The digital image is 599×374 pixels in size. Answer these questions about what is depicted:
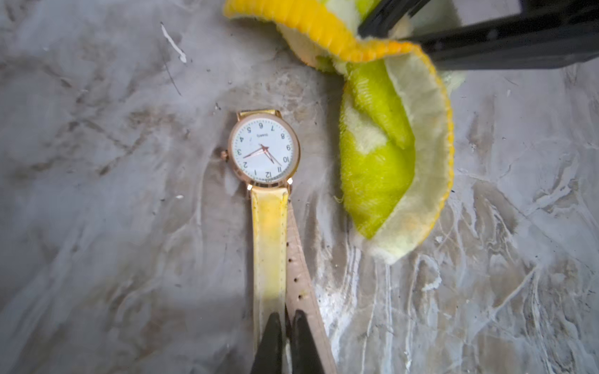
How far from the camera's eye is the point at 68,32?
0.085m

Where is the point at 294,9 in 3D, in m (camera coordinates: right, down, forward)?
(-0.002, -0.063, 0.091)

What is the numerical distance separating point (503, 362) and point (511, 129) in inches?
5.83

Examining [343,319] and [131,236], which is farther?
[343,319]

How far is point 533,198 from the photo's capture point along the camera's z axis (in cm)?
18.6

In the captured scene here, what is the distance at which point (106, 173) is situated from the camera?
0.082 metres

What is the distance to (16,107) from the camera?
0.074m

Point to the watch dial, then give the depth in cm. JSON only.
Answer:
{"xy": [263, 149], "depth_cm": 9.6}

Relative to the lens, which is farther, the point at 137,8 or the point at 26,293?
the point at 137,8

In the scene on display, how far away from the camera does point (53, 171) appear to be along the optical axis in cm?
7.6

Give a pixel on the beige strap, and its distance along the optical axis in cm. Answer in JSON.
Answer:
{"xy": [268, 244], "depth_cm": 9.5}

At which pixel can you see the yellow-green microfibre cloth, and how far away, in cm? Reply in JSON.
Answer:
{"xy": [381, 161], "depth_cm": 10.7}

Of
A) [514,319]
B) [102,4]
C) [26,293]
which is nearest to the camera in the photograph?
[26,293]

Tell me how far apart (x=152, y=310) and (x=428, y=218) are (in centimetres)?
10.8

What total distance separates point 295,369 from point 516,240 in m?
0.178

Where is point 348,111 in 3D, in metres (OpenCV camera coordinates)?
(0.022, -0.032, 0.112)

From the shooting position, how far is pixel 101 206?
0.260ft

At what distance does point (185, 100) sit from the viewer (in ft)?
0.319

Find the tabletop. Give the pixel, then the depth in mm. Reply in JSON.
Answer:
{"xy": [94, 190], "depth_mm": 79}

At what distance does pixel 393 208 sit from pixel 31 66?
145 mm

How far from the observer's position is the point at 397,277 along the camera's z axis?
125 millimetres
